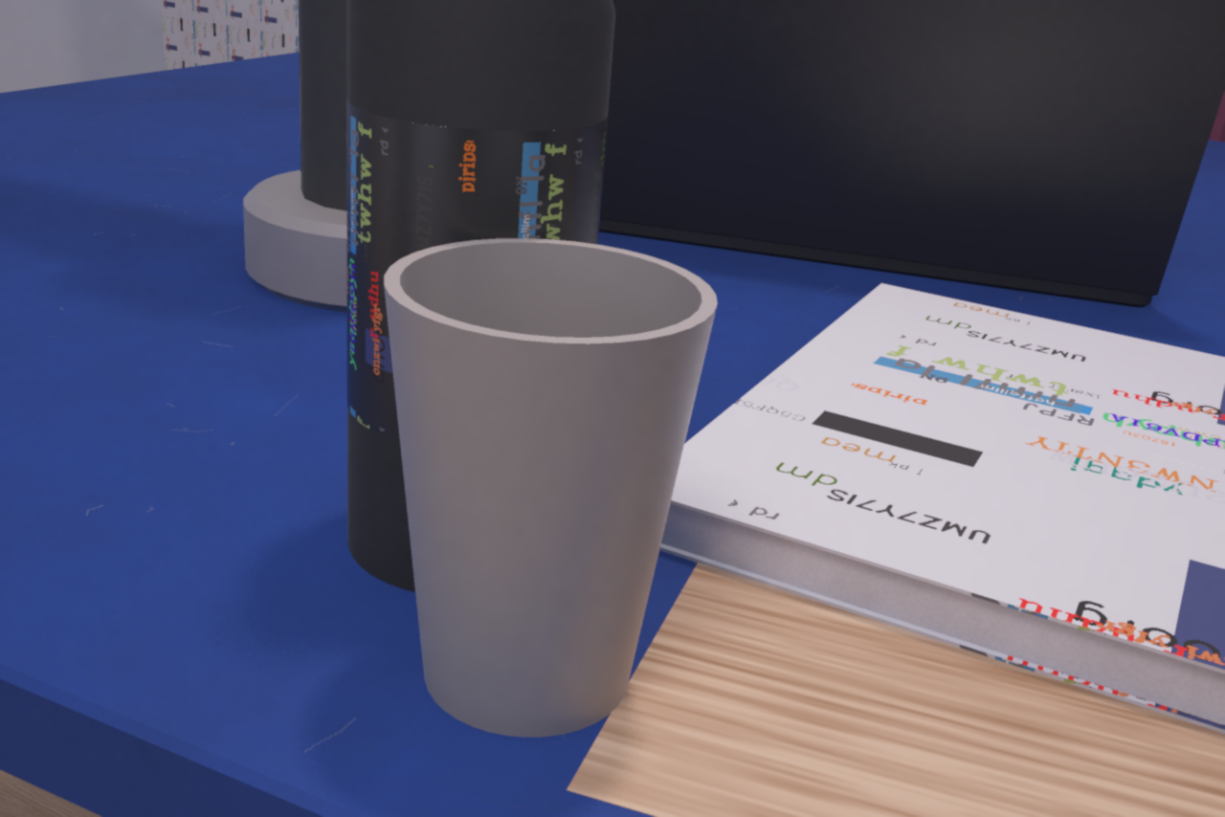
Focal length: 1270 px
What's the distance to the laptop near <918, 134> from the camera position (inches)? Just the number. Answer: 22.3
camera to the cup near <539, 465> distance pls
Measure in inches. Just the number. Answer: 9.1
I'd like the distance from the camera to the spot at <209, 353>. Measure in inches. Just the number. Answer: 17.5
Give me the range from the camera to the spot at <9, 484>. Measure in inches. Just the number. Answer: 13.6
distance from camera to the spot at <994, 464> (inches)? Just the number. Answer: 14.7
